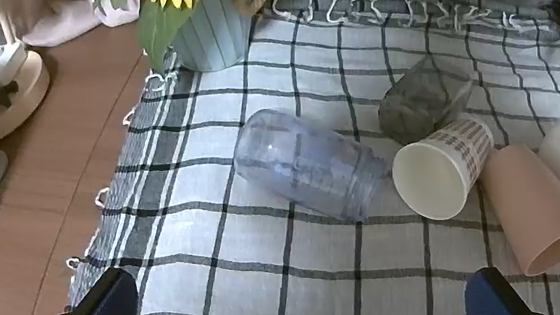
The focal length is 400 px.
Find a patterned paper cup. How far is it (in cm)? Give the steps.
Pixel: (437, 169)
Opposite edges: (430, 135), (465, 201)
Size in pixels = sqrt((465 - 430)**2 + (201 - 135)**2) = 75 px
Actual size ~ 6.2 cm
Depth = focal length * actual size / size in pixels = 400 * 6.2 / 75 = 33.1 cm
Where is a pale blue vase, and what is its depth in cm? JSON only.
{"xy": [213, 39], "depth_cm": 45.3}
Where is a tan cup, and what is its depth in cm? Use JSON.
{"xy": [546, 225], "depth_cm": 27.6}
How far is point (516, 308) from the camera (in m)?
0.081
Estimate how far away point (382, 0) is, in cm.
54.6
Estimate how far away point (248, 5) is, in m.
0.436
